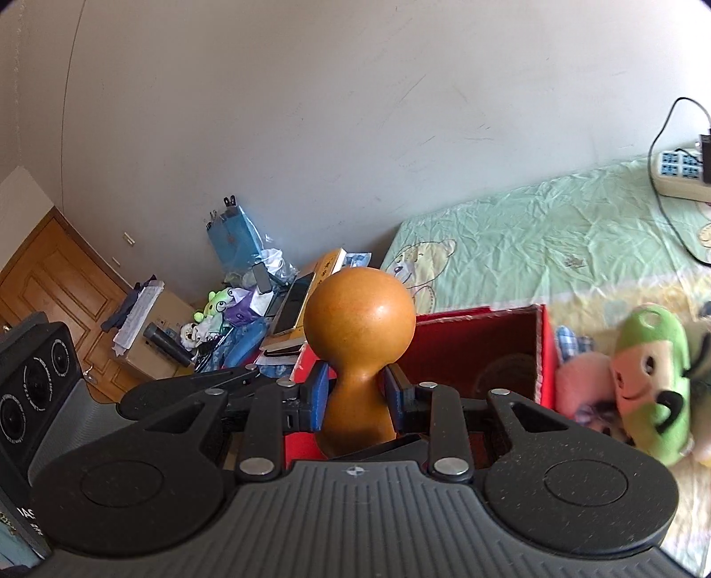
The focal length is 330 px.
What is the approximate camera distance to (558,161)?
508 millimetres

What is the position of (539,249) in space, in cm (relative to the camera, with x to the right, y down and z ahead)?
(28.6, -6.1, 45.9)

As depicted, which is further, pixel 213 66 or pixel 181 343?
pixel 181 343

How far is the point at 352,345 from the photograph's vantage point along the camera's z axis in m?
0.13

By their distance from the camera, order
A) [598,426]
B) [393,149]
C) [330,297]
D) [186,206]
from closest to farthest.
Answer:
[330,297], [598,426], [393,149], [186,206]

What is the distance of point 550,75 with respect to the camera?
15.59 inches

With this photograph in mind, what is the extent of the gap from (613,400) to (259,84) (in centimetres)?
80.1

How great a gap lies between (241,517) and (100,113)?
1.38m

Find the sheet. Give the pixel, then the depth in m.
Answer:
(556, 231), 0.456 m

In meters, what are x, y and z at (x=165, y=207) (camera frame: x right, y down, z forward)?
(-0.739, -0.313, 1.106)

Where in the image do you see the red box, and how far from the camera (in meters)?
[485,351], 0.328 meters

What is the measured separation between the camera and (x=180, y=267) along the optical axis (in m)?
1.45

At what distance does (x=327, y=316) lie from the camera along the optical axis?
0.13 meters

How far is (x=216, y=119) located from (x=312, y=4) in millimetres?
410

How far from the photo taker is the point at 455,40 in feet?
1.37

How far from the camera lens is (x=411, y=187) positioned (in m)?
0.69

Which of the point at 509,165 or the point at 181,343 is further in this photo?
the point at 181,343

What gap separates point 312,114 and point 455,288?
1.526ft

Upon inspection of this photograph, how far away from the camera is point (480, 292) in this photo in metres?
0.48
